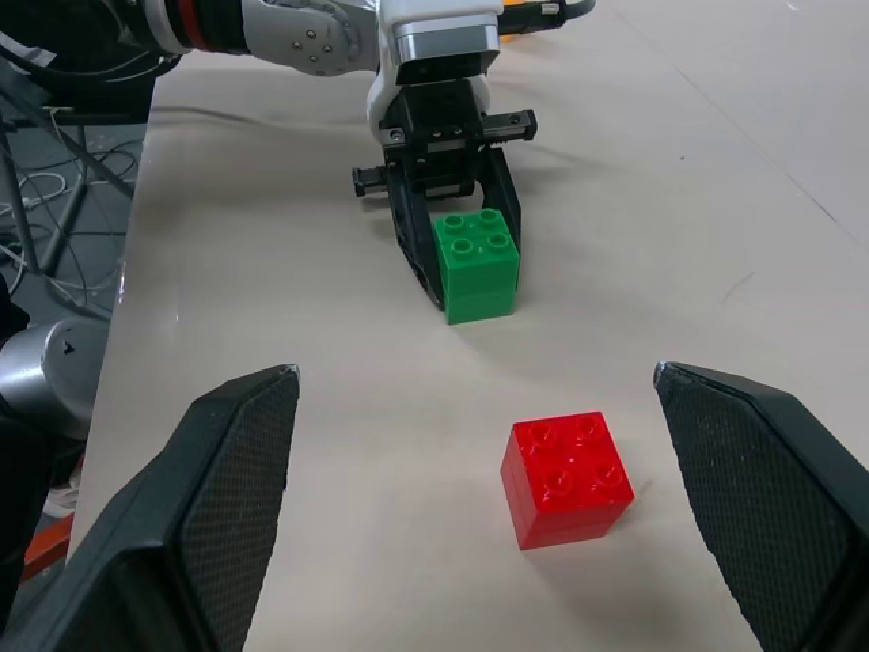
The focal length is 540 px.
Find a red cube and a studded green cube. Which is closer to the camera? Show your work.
Red cube: pixel (568, 489), depth ≈ 15.7 cm
Studded green cube: pixel (478, 254), depth ≈ 22.3 cm
Comparison: 15.7 < 22.3
Closer: red cube
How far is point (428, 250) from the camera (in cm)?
24.3
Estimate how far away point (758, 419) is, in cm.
7.2
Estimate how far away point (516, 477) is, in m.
0.175
